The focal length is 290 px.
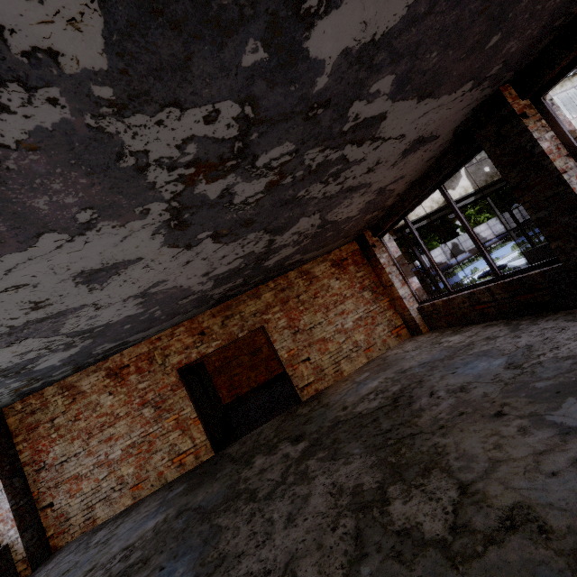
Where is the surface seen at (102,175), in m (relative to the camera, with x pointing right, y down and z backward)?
(-1.27, -0.77, -1.97)

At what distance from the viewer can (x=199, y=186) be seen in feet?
8.52

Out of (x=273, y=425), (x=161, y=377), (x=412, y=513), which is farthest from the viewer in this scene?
(x=161, y=377)

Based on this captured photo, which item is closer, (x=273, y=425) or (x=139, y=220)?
(x=139, y=220)

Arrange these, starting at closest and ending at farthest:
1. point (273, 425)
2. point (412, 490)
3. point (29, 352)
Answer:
point (412, 490) < point (29, 352) < point (273, 425)

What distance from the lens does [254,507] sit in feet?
11.7

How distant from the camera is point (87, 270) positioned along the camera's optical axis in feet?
9.70

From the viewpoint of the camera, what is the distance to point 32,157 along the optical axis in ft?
5.32

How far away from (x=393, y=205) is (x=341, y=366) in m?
4.30

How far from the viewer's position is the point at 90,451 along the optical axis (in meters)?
6.48

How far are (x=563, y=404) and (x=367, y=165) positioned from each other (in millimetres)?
3368

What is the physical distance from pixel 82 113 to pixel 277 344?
21.7ft

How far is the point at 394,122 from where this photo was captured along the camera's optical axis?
327 centimetres

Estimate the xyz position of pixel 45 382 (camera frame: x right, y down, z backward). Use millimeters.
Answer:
(-5244, 2033, -6227)

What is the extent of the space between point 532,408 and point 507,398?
0.37m

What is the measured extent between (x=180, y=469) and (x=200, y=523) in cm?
323

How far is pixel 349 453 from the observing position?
12.0ft

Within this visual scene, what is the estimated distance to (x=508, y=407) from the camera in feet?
9.48

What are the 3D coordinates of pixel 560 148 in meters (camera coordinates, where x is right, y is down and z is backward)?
(3.46, -1.79, -3.68)

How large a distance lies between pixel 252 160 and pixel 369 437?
358cm

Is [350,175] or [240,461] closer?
[350,175]

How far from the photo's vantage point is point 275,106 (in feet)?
7.11

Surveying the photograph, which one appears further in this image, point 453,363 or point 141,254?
point 453,363
